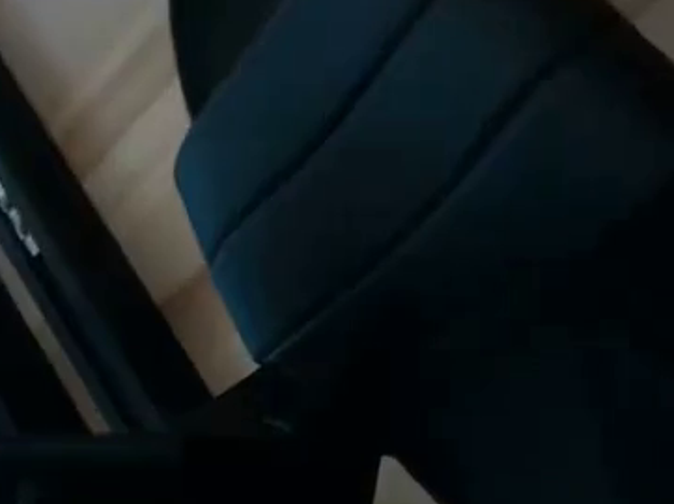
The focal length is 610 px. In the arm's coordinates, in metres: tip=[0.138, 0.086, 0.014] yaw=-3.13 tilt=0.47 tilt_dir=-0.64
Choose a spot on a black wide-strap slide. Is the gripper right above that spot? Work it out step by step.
Black wide-strap slide: pixel (439, 191)
Spot straight below the gripper: (480, 317)
Error right in the image ~ -0.002 m
Error up in the image ~ 0.024 m
Image right, in the arm's axes = (cos(yaw), sin(yaw)) = (cos(-3.13), sin(-3.13)) = (-1.000, -0.012)
Image up, in the arm's axes = (-sin(yaw), cos(yaw)) = (0.012, -1.000)
Move = error right * image right + error up * image up = -0.002 * (-1.000, -0.012) + 0.024 * (0.012, -1.000) = (0.002, -0.024) m
New position = tip + move = (0.138, 0.086) + (0.002, -0.024) = (0.140, 0.062) m
Distance to move = sqrt(0.002**2 + (-0.024)**2) = 0.024 m
Lined up (within 0.02 m)? 0.024 >= 0.02, so no
